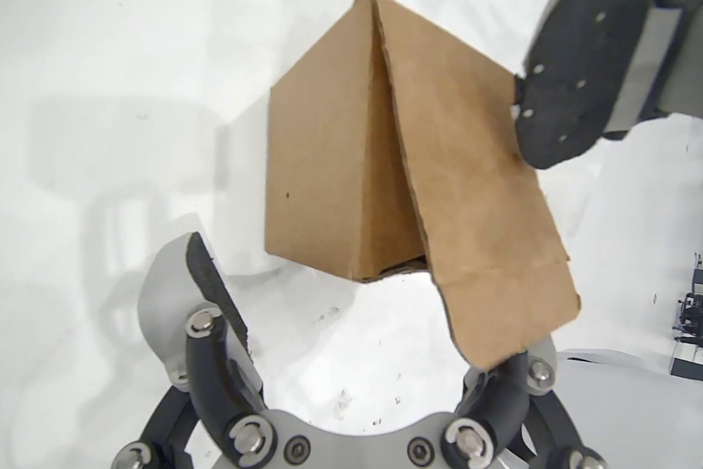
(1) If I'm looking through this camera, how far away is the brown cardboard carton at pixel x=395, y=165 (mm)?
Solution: 75 millimeters
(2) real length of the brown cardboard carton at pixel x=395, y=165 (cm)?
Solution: 14 centimeters
